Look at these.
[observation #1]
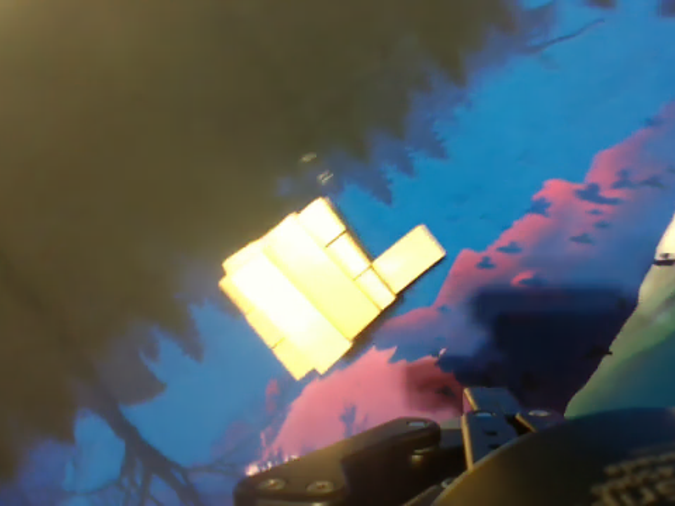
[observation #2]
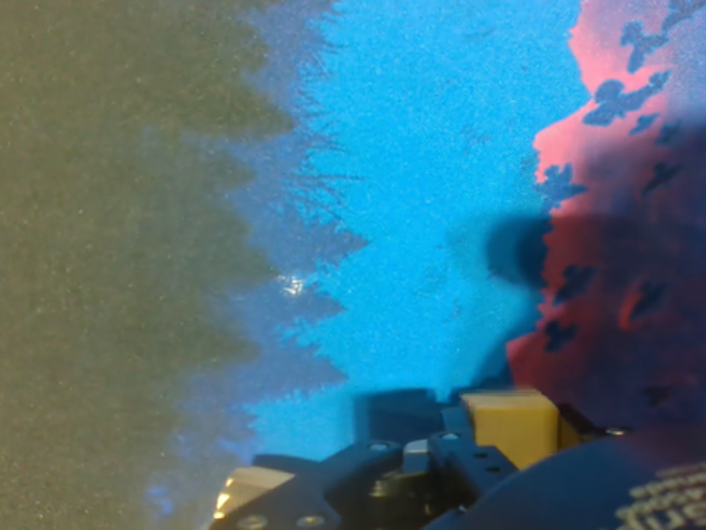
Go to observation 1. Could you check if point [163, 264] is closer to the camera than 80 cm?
Yes.

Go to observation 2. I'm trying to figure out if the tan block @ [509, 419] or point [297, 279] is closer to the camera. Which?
The tan block @ [509, 419].

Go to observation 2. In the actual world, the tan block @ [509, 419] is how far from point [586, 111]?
12.7 cm.

